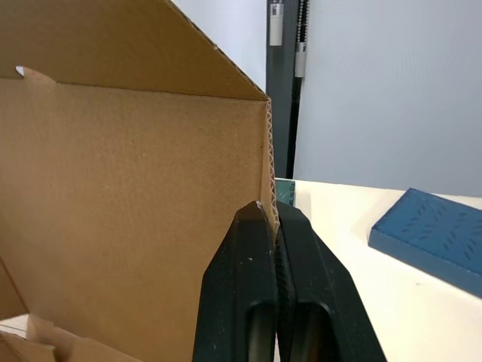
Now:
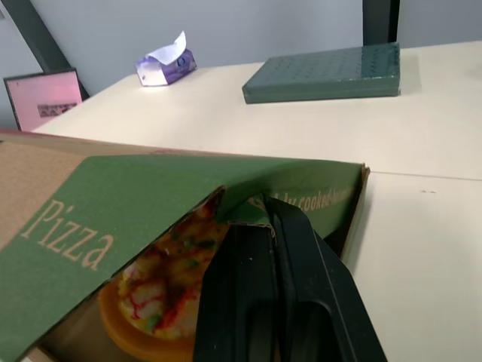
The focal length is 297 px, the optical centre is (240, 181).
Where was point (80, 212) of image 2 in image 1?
moved
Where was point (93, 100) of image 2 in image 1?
out of view
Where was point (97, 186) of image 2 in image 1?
moved
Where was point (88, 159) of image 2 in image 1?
moved
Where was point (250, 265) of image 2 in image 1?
on the gripper
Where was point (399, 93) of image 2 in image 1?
hidden
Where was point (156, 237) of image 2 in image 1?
on the gripper
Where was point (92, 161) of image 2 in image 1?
moved
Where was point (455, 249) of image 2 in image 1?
out of view
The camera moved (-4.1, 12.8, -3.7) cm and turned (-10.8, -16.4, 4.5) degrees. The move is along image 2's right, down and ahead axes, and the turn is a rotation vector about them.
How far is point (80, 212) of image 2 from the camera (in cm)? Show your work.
Match in image 1: it moved, so can't triangulate
Depth by eye ≈ 7.3 cm
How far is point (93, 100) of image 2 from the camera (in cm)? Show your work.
Match in image 1: out of view, so can't triangulate
Depth by eye ≈ 78.4 cm
